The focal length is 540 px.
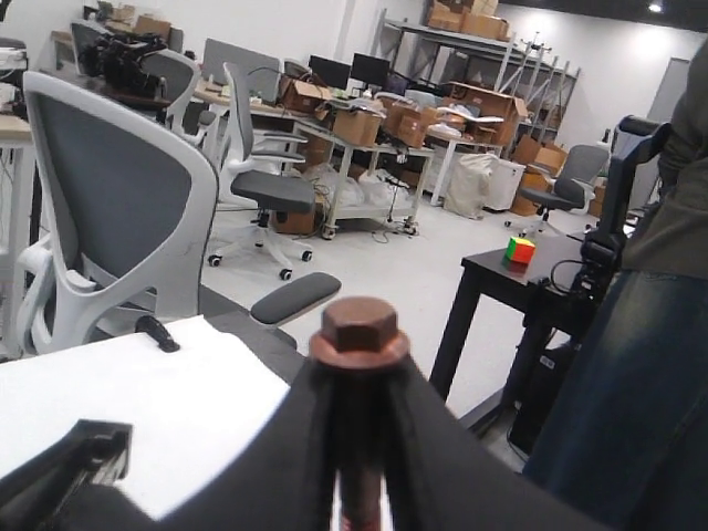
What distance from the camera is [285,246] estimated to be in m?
3.20

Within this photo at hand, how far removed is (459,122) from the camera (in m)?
5.34

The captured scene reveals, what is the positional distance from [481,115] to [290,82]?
8.875 feet

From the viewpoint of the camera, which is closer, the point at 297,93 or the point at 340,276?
the point at 340,276

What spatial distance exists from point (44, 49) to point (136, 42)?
112.03 inches

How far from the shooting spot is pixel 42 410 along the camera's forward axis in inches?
21.32

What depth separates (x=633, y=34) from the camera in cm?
590.6

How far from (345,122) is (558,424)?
8.400 feet

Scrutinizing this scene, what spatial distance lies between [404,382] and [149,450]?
507mm

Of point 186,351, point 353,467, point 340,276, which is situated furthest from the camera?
point 340,276

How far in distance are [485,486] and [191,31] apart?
208.24 inches

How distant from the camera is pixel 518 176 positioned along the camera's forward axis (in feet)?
17.94

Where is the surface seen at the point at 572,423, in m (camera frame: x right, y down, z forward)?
(0.447, 0.376, 1.121)

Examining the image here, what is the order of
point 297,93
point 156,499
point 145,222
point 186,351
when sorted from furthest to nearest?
point 297,93 > point 145,222 > point 186,351 > point 156,499

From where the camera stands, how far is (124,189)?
1.00 m

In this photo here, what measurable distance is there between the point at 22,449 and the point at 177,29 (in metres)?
4.57

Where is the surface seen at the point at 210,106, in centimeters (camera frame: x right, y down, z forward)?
(-89.2, -82.5, 337.3)

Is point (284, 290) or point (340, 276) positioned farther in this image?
point (340, 276)

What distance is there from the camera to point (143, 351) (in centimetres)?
67.6

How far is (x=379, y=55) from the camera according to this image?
257.65 inches

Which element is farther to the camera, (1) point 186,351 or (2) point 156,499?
(1) point 186,351

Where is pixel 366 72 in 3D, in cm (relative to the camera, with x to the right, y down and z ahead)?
(13.7, -188.5, 612.1)

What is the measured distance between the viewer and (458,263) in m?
3.77
